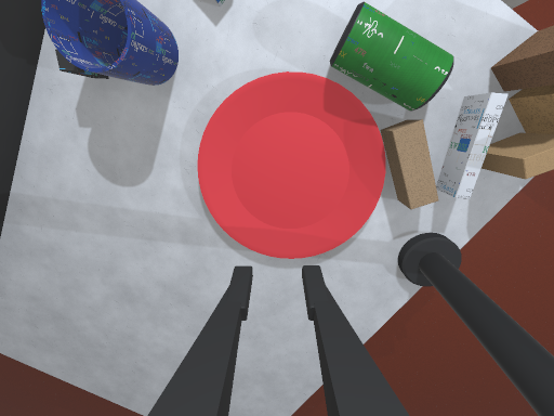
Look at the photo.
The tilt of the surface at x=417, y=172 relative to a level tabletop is 0 degrees.
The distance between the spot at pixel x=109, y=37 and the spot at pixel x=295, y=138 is 26.6 cm.
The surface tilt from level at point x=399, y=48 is 7 degrees.
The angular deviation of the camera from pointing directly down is 20 degrees.
